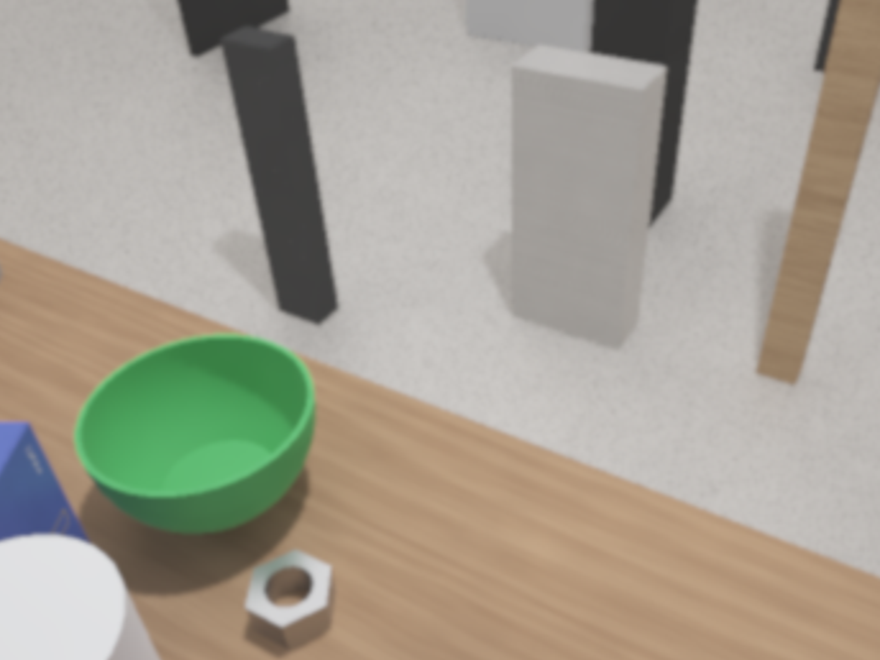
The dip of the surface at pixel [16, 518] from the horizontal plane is 90°.
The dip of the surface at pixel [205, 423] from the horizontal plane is 49°.
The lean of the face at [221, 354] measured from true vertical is 7°.
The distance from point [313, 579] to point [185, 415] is 10.1 centimetres.
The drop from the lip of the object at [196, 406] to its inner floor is 3.9 centimetres.
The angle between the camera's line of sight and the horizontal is 38°.
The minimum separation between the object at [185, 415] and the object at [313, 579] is 1.9 centimetres.
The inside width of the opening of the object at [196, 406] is 7.9 centimetres.
